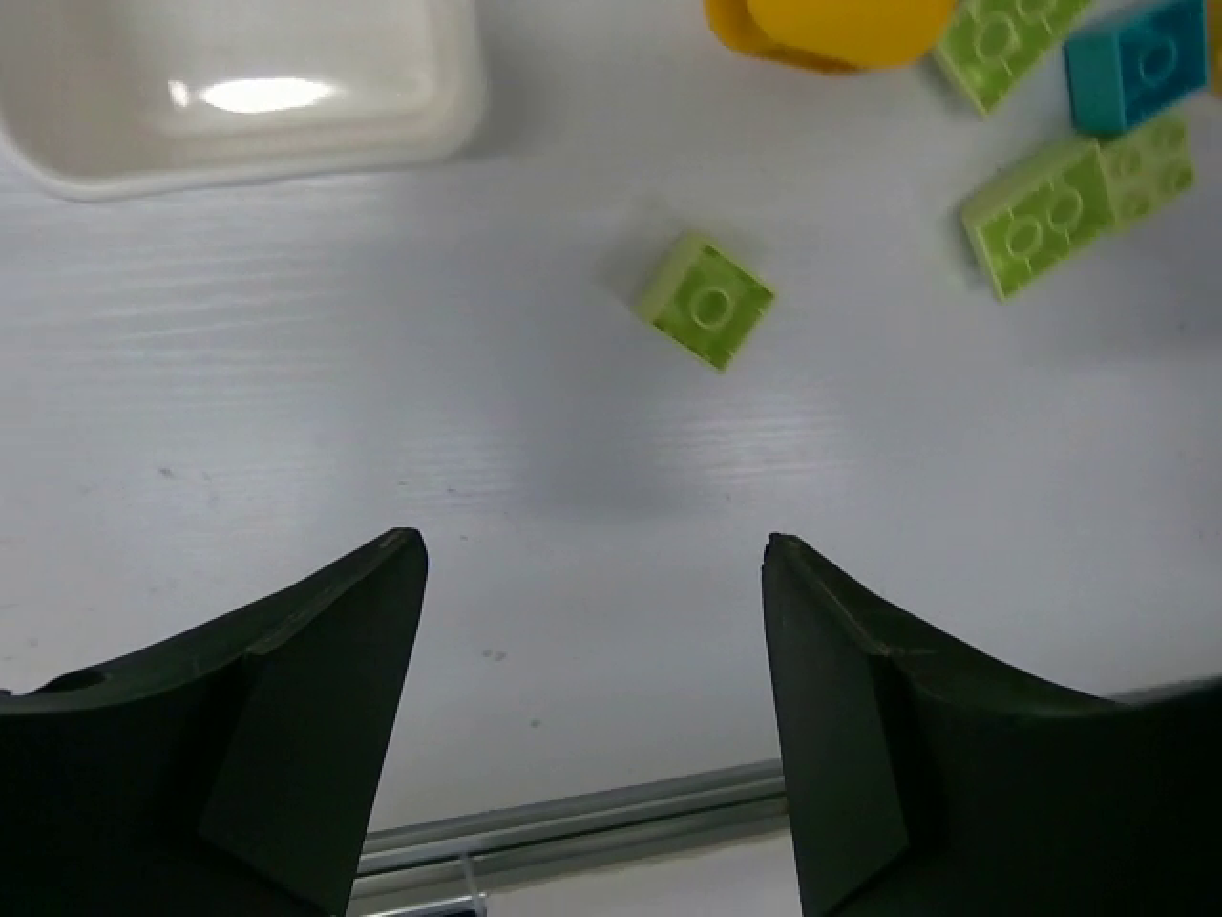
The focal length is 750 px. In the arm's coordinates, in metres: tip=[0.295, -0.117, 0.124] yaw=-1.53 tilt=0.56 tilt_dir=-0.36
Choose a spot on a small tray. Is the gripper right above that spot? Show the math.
Small tray: at (128, 96)
Going straight down, the gripper lands at: (515, 395)
Error right in the picture ≈ -0.097 m
Error up in the picture ≈ 0.089 m
Picture right, in the arm's axes = (cos(yaw), sin(yaw)) = (cos(-1.53), sin(-1.53)) = (0.041, -0.999)
Picture up, in the arm's axes = (-sin(yaw), cos(yaw)) = (0.999, 0.041)
Move = error right × picture right + error up × picture up = -0.097 × (0.041, -0.999) + 0.089 × (0.999, 0.041) = (0.085, 0.101) m
New position = tip + move = (0.295, -0.117) + (0.085, 0.101) = (0.380, -0.016) m
Distance to move = √(0.085² + 0.101²) = 0.132 m
Lined up (within 0.02 m)? 0.132 ≥ 0.02, so no
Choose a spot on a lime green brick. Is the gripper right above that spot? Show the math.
Lime green brick: at (701, 300)
Going straight down, the gripper lands at: (515, 395)
Error right in the picture ≈ 0.056 m
Error up in the picture ≈ 0.033 m
Picture right, in the arm's axes = (cos(yaw), sin(yaw)) = (cos(-1.53), sin(-1.53)) = (0.041, -0.999)
Picture up, in the arm's axes = (-sin(yaw), cos(yaw)) = (0.999, 0.041)
Move = error right × picture right + error up × picture up = 0.056 × (0.041, -0.999) + 0.033 × (0.999, 0.041) = (0.035, -0.055) m
New position = tip + move = (0.295, -0.117) + (0.035, -0.055) = (0.330, -0.172) m
Distance to move = √(0.035² + (-0.055)²) = 0.065 m
Lined up (within 0.02 m)? 0.065 ≥ 0.02, so no
